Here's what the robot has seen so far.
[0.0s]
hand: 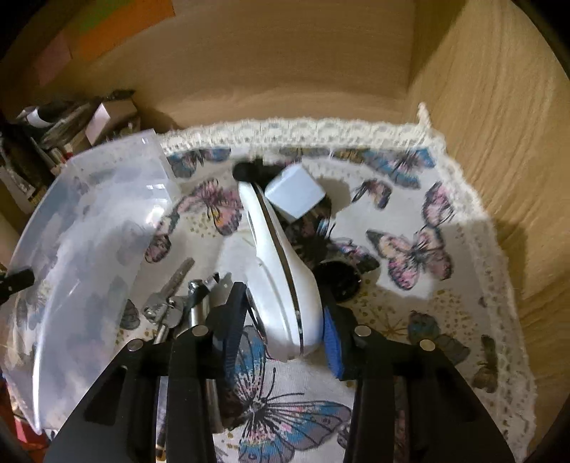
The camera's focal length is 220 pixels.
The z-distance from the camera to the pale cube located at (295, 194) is 6 inches.
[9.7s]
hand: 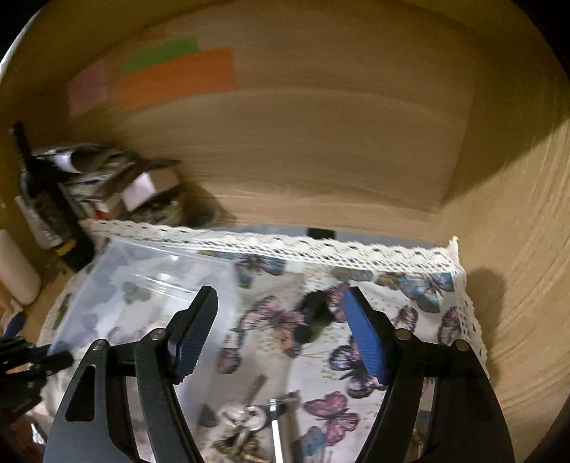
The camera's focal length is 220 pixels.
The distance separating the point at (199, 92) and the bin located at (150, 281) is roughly 10 inches.
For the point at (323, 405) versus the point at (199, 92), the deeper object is the point at (199, 92).
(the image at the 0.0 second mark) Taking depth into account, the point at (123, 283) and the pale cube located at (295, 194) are 6 inches apart.
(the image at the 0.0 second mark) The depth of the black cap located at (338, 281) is 5 inches.
